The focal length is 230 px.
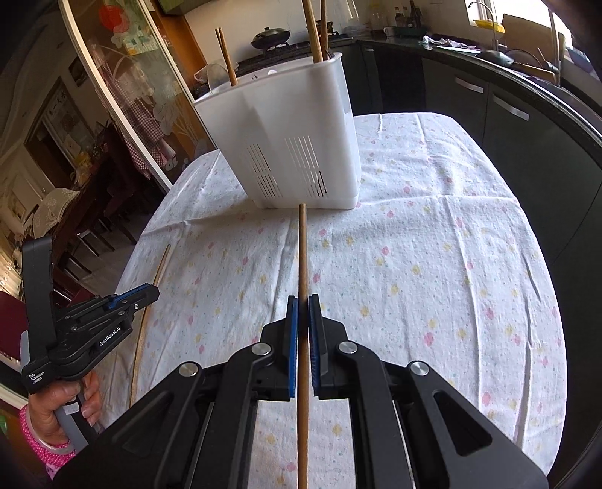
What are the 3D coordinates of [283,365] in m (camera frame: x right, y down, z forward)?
(-0.005, 0.042, 0.076)

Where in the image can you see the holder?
[294, 150]

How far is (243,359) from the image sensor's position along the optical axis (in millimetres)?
74

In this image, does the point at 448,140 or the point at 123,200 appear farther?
the point at 123,200

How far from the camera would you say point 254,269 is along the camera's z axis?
0.777 feet

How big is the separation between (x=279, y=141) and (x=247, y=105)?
0.046 m

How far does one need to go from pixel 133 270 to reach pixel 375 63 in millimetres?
1618

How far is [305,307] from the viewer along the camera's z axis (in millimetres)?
120

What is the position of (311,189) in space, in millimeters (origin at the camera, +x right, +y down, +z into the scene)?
(13, -62, 239)

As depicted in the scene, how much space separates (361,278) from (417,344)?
0.250ft

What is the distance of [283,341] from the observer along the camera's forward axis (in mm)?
87

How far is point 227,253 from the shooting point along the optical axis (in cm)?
26.5

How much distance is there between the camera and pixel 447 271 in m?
0.174

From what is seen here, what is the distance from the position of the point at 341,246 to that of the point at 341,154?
8.7 centimetres

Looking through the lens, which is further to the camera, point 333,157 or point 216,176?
point 216,176

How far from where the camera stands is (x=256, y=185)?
0.259 meters

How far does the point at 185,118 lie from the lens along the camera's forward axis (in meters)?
1.272

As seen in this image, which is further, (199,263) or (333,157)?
(199,263)
